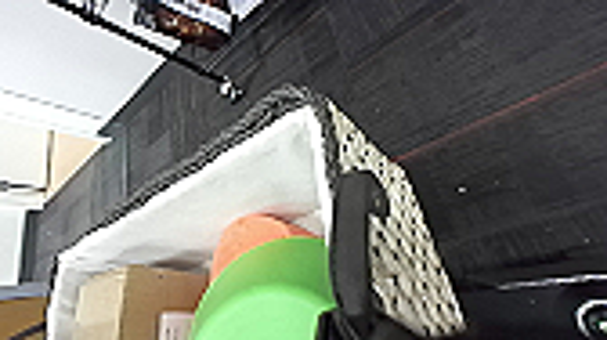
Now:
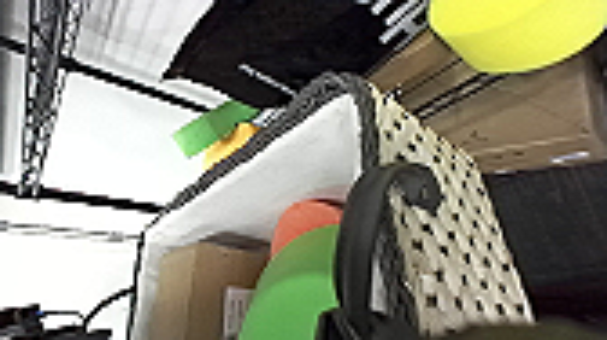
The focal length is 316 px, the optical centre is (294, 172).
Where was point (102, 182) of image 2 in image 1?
out of view
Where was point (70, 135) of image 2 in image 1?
out of view
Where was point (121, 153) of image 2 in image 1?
out of view
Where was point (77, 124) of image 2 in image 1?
out of view
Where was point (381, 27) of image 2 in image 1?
out of view
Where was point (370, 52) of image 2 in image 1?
out of view
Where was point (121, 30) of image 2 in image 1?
out of view
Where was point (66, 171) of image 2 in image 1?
out of view
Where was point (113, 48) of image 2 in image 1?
out of view
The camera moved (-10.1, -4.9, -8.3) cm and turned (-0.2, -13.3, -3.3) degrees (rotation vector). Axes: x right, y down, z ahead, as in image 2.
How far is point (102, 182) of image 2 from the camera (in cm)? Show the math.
Match in image 1: out of view, so can't triangulate
Estimated depth ≈ 135.6 cm
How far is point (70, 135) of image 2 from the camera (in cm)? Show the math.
Match in image 1: out of view, so can't triangulate
Estimated depth ≈ 107.0 cm
